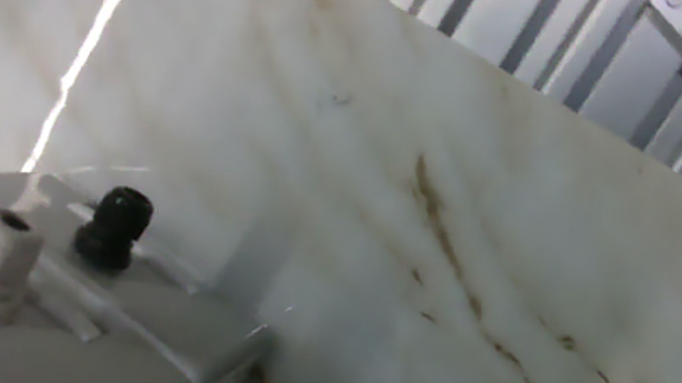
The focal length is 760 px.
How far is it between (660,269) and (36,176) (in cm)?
34.5

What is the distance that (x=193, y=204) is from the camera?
17.65 inches

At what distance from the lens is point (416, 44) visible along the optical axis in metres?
0.41

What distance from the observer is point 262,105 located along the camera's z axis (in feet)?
1.43

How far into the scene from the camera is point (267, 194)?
0.44 m

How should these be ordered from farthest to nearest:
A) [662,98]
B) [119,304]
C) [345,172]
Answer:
[345,172], [662,98], [119,304]

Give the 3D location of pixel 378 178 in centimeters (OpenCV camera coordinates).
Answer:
(2.1, -0.7, 42.2)

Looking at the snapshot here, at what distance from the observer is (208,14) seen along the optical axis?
440mm

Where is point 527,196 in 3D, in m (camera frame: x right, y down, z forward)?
(0.100, 0.003, 0.402)

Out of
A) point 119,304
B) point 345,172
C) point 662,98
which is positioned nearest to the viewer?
point 119,304

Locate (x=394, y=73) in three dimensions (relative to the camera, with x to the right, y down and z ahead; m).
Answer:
(0.029, -0.064, 0.417)

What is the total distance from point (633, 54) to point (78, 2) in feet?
1.02

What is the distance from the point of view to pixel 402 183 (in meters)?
0.42

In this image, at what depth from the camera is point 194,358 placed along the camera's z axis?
354 millimetres

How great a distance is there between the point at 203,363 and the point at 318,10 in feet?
0.65

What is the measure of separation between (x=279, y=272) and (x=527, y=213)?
144mm

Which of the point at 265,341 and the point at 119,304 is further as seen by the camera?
the point at 265,341

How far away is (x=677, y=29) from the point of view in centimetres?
37.2

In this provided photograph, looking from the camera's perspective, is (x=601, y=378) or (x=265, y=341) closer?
(x=601, y=378)

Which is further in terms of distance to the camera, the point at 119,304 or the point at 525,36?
the point at 525,36

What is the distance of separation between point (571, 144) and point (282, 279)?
0.18 metres

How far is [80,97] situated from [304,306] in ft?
0.58

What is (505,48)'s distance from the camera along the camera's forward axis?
40.3 centimetres
